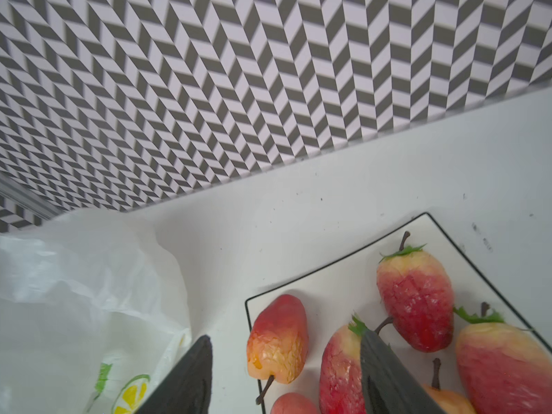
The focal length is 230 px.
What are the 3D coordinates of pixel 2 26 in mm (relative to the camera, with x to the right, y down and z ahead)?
(-361, -223, 304)

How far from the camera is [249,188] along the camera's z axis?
0.40 m

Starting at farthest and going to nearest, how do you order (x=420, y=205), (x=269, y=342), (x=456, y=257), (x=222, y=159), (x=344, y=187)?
(x=222, y=159) → (x=344, y=187) → (x=420, y=205) → (x=456, y=257) → (x=269, y=342)

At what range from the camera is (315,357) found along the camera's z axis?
21.3 centimetres

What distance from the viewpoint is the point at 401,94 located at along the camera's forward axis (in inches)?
13.16

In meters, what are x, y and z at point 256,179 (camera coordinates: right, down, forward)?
(-0.034, -0.044, 0.407)

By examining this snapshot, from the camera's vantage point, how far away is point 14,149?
45.5cm

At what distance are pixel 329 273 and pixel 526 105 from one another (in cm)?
31.6

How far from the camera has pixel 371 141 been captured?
355mm

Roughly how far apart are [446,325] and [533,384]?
0.160ft

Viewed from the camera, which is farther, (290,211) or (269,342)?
(290,211)

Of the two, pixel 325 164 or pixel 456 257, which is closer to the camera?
pixel 456 257

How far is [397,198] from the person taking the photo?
284 mm

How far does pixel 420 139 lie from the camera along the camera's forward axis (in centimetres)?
32.5

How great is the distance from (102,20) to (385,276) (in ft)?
1.40

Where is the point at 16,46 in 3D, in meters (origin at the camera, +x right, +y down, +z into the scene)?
(-0.362, -0.208, 0.321)

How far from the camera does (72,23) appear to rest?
297 millimetres

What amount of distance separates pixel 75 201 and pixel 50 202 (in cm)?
6.9

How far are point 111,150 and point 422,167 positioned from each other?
0.52m

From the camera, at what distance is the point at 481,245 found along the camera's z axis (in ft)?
0.72

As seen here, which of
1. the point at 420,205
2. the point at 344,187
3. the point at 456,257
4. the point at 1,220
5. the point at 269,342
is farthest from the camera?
the point at 1,220

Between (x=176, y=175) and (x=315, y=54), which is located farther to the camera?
(x=176, y=175)

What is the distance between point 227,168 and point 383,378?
413mm
